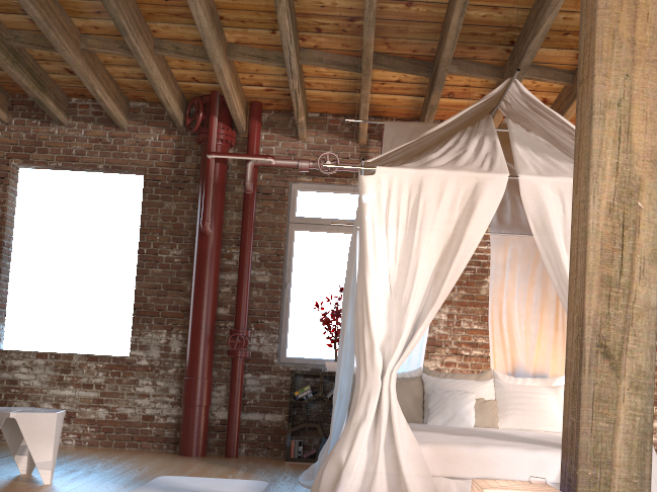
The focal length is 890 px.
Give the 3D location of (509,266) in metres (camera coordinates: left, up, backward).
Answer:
(-1.51, -0.17, -7.38)

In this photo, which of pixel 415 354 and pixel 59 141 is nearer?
pixel 415 354

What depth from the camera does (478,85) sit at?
25.8 feet

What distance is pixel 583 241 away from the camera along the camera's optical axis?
3.51m

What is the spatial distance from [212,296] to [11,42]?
108 inches

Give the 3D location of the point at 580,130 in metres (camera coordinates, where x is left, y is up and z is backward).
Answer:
(-1.05, 0.48, -3.70)

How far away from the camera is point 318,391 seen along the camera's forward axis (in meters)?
8.55

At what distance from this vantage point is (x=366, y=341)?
5099 millimetres

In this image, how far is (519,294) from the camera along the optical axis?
7.35 m

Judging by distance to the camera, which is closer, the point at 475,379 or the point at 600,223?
the point at 600,223

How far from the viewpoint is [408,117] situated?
8.85 m

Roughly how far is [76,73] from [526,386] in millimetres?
4473

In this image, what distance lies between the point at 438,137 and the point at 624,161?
7.21 feet

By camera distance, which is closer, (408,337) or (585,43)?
(585,43)

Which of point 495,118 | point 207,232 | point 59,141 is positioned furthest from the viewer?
point 59,141

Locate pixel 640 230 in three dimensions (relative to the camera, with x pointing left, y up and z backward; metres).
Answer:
(-1.22, 0.06, -3.45)

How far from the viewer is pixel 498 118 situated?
7.84m

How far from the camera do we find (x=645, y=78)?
11.6ft

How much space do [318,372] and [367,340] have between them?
326 centimetres

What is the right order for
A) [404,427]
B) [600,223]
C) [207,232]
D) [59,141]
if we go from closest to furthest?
[600,223] → [404,427] → [207,232] → [59,141]

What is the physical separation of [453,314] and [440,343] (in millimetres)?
309

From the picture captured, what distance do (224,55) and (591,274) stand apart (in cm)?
450

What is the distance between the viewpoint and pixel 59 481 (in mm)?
6308
